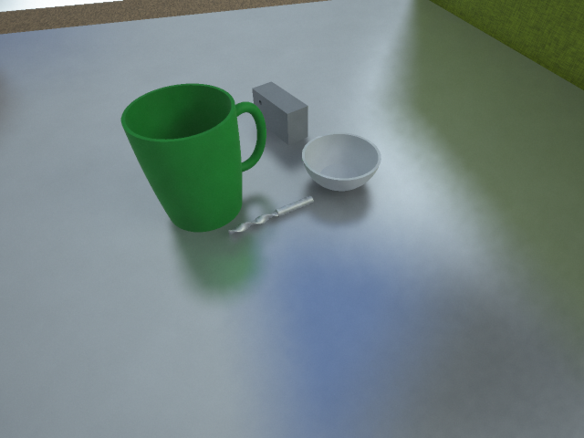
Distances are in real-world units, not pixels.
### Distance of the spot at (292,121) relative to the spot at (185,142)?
around 0.190 m

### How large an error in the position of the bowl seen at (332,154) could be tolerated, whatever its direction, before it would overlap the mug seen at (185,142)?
around 0.040 m

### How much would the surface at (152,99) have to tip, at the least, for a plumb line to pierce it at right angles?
around 89°

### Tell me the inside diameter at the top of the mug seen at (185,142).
around 0.088 m

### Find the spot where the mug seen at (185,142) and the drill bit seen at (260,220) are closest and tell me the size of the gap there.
around 0.012 m

